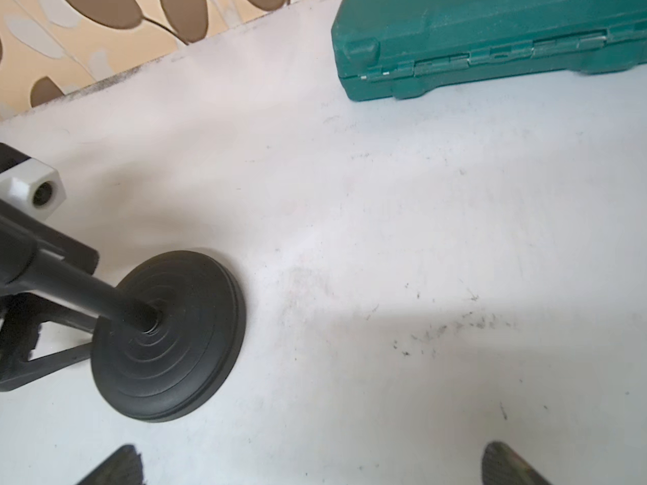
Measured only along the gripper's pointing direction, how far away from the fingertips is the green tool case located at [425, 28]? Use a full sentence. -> Moving straight along its axis, the tool tip reaches the level of the green tool case located at [425, 28] after 212 millimetres.
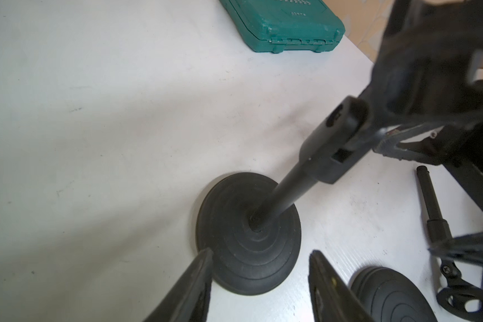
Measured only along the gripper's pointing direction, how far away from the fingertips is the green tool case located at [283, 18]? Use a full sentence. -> Moving straight along its axis, the tool tip reaches the level of the green tool case located at [283, 18] after 344 millimetres.
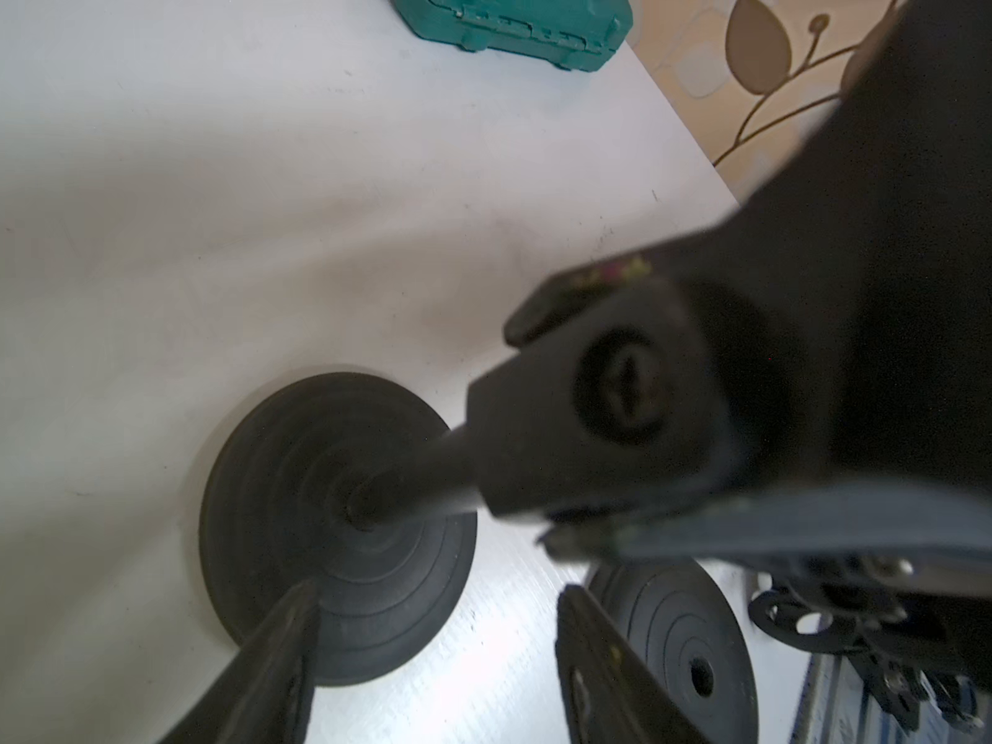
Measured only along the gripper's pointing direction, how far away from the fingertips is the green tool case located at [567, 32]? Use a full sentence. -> Moving straight along its axis, the tool tip reaches the level of the green tool case located at [567, 32] after 392 millimetres.
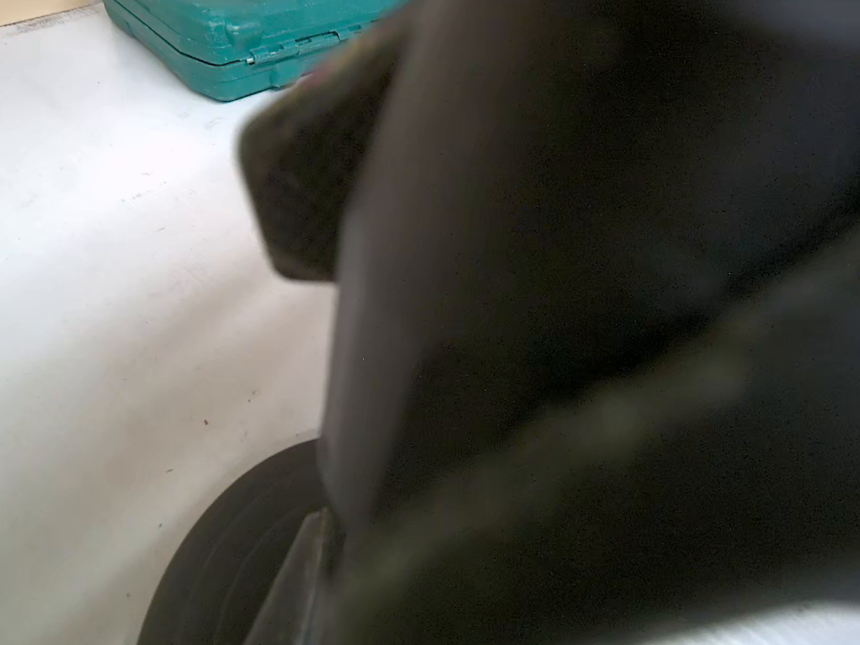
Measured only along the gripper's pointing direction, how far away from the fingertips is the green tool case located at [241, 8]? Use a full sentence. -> Moving straight along its axis, the tool tip reaches the level of the green tool case located at [241, 8] after 268 millimetres.
